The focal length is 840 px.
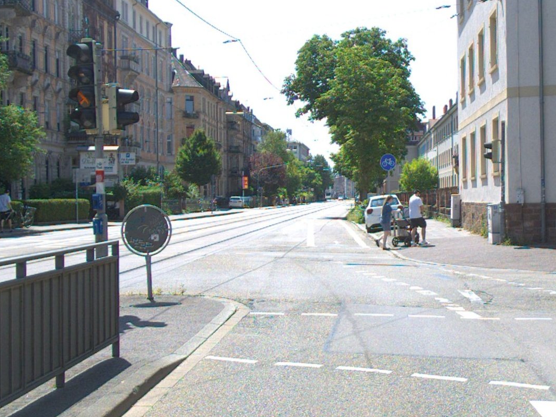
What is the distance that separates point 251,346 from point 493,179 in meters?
18.3

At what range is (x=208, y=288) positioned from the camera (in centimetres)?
1393

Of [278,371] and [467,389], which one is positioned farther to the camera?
[278,371]

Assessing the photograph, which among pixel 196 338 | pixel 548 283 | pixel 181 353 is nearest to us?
pixel 181 353

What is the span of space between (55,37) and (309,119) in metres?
19.4

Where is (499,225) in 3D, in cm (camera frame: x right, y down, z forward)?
(622, 45, 2330)

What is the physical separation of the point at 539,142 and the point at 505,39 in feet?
9.47

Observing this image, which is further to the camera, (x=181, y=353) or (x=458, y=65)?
(x=458, y=65)

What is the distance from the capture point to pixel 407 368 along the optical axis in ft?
25.0

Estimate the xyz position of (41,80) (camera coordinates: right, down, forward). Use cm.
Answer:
(-1621, -841, 6030)

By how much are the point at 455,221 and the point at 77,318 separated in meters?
28.7

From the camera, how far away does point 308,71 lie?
5982 centimetres

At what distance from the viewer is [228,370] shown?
25.1 ft

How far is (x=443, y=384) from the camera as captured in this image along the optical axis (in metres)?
6.96

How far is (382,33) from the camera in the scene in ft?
207

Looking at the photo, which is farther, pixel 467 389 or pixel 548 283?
pixel 548 283

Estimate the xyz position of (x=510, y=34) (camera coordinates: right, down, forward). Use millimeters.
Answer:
(6380, -4570, 22653)

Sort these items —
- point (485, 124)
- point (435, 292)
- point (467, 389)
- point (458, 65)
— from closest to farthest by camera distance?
point (467, 389)
point (435, 292)
point (485, 124)
point (458, 65)

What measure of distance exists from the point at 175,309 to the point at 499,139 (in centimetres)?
1425

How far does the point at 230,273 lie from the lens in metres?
16.8

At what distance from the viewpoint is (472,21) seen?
29751 millimetres

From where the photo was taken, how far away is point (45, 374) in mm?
6060

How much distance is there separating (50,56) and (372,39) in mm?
23130
